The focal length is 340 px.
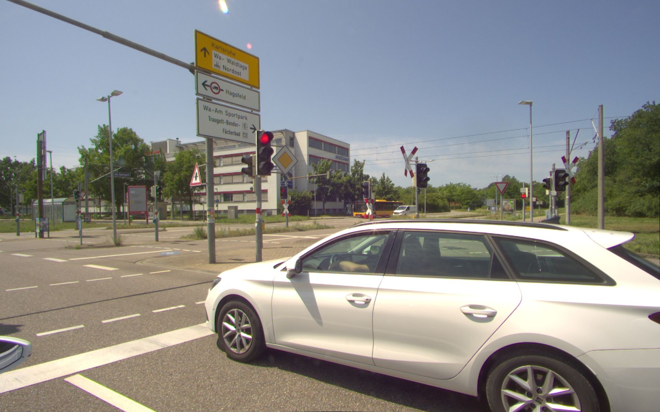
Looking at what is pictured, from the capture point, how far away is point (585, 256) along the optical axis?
227cm

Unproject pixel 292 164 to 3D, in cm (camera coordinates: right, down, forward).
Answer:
(-109, -129, 953)

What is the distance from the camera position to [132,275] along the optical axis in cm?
853

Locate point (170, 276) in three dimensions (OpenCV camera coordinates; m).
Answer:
(-3.96, 1.53, 8.36)

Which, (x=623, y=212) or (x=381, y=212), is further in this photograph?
(x=381, y=212)

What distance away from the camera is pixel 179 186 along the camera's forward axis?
48.4m

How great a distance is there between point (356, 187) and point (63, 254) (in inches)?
2137

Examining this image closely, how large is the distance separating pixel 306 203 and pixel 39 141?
1445 inches

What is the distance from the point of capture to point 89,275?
8.45m

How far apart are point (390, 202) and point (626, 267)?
5807 centimetres

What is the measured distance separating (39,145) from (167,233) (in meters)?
9.39

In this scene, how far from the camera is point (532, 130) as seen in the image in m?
17.6

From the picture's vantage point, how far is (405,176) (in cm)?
1327

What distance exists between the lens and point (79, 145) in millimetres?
55813

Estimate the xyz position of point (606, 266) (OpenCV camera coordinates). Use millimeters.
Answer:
(1783, 338, 2181)

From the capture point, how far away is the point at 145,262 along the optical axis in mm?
10923

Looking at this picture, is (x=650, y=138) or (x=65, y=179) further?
(x=65, y=179)

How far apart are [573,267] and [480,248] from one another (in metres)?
0.63

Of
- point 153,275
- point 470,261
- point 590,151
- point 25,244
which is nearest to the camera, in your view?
point 470,261

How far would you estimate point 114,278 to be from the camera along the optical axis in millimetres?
8057

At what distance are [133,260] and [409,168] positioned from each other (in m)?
10.7

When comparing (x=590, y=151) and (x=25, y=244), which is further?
(x=590, y=151)

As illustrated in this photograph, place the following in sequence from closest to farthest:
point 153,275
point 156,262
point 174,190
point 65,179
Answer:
1. point 153,275
2. point 156,262
3. point 174,190
4. point 65,179
